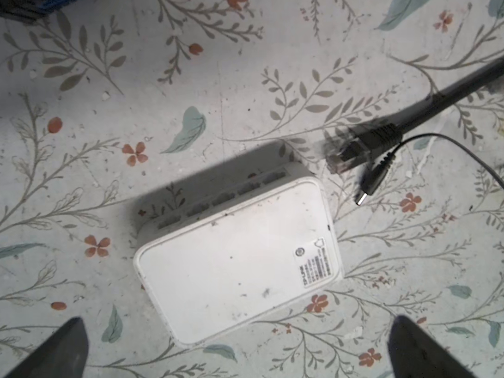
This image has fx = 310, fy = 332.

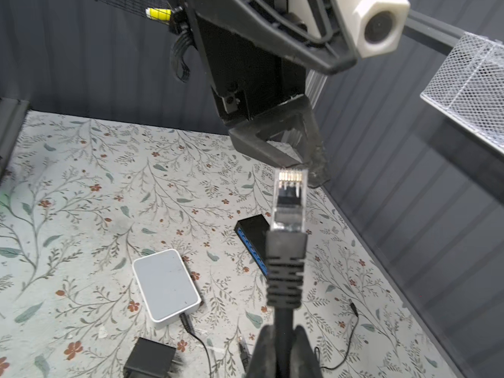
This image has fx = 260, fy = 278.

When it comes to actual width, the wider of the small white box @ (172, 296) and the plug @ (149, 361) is the small white box.
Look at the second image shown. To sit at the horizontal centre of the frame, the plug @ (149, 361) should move right.
